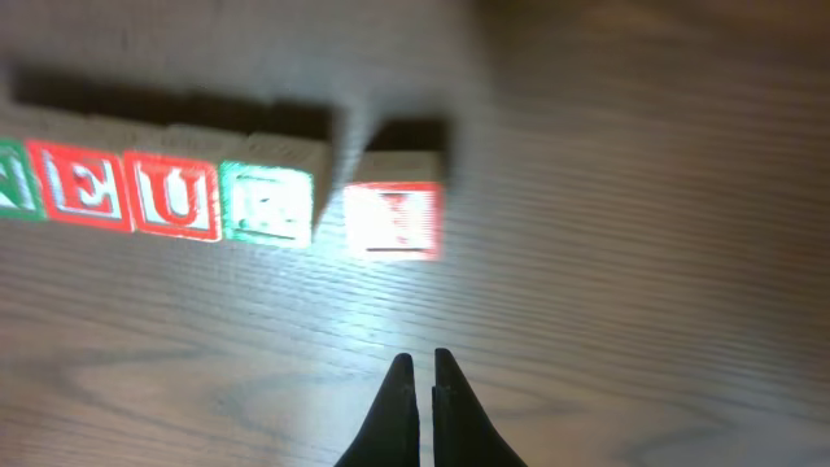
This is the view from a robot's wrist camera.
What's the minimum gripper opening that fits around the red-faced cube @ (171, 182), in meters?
0.030m.

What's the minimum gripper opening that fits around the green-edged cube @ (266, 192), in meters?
0.030m.

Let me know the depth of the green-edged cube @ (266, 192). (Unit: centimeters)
13.8cm.

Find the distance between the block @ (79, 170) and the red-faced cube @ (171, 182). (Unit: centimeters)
3.0cm.

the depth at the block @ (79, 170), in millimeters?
135mm.

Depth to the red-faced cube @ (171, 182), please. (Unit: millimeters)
137mm.

